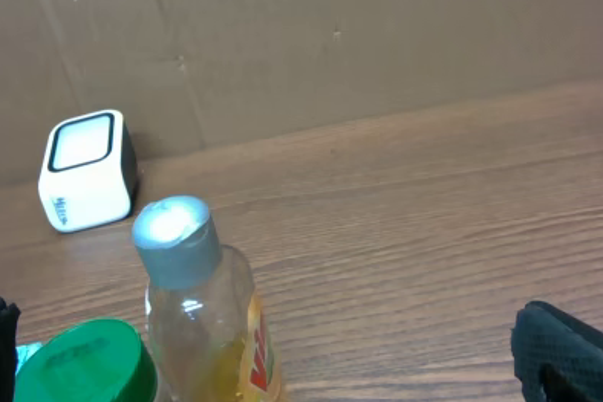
Prompt: How far left or right should I steer the arm to line up with the silver cap?
Response: Left by 3.8 centimeters

Prompt: How far left or right should I steer the arm to line up with the green-lidded jar?
Response: Left by 9.1 centimeters

Prompt: How far is the silver cap beyond where the jaws currently end, along the gripper axis?
Response: Approx. 8.0 centimeters

Prompt: Find the distance between the green-lidded jar and the camera.
Response: Approx. 23.3 centimeters

